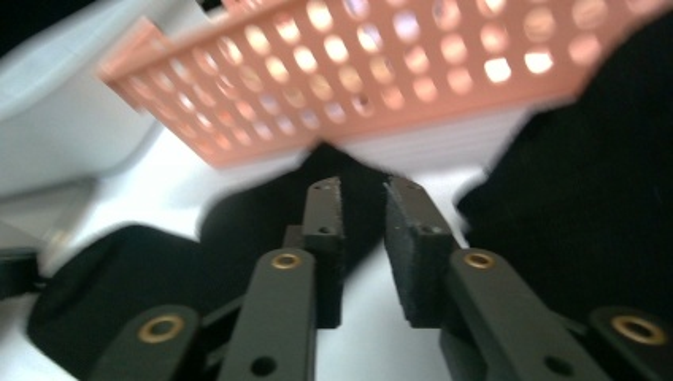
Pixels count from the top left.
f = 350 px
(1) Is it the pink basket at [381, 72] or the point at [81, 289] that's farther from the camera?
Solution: The point at [81, 289]
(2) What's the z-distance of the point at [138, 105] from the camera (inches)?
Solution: 7.4 inches
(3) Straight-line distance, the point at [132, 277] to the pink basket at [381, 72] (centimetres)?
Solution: 17.0 centimetres
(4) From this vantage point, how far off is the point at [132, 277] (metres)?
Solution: 0.190 metres
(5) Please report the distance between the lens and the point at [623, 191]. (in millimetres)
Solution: 112 millimetres
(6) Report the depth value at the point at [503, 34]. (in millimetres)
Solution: 128 millimetres
